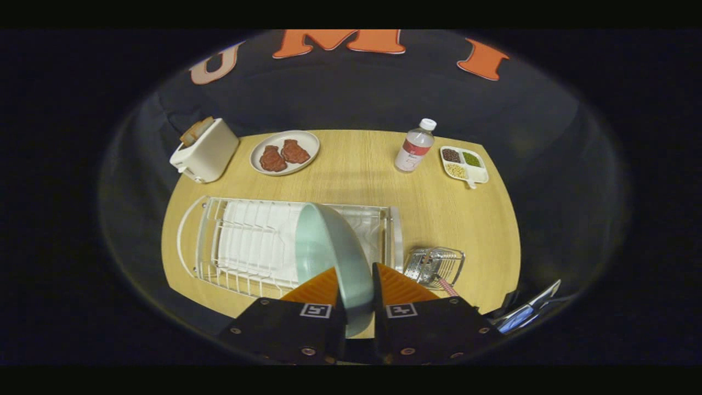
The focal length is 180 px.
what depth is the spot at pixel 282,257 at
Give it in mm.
I'd estimate 321 mm.
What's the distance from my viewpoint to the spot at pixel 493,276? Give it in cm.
Around 30.8 cm.
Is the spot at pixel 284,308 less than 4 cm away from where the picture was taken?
No
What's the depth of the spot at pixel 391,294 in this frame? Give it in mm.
It's roughly 93 mm from the lens.
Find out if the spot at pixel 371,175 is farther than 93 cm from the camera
No
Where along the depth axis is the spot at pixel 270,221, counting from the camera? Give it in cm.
Roughly 34.9 cm.
